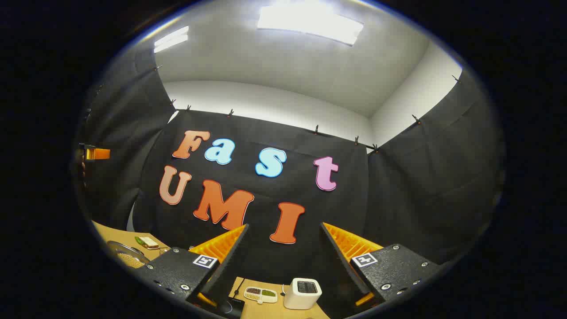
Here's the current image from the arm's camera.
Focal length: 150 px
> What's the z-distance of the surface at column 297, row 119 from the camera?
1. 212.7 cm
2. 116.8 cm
1.
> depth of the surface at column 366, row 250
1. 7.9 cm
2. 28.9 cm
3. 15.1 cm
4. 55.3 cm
1.
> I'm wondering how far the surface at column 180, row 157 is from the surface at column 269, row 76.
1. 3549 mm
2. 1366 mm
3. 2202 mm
3.
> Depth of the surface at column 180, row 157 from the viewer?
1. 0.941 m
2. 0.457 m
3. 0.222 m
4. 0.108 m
1.
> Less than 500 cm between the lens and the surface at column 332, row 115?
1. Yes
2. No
1.
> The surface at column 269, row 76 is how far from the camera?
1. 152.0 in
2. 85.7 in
2.
